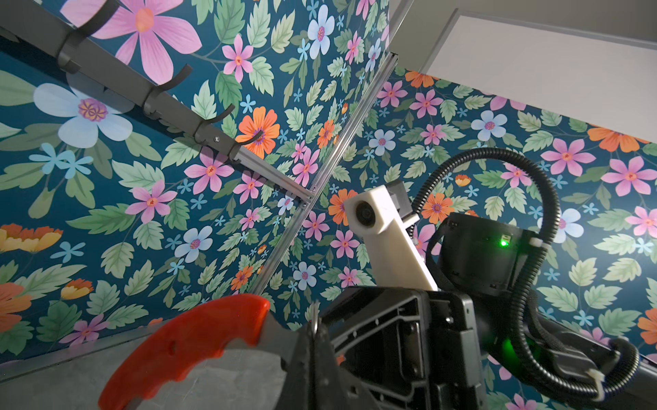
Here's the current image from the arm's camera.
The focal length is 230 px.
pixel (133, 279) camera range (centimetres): 42
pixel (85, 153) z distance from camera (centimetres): 29
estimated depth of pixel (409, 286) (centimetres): 18
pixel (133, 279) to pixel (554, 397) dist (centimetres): 57
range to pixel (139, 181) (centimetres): 36
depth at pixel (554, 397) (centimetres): 17
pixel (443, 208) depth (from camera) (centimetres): 68
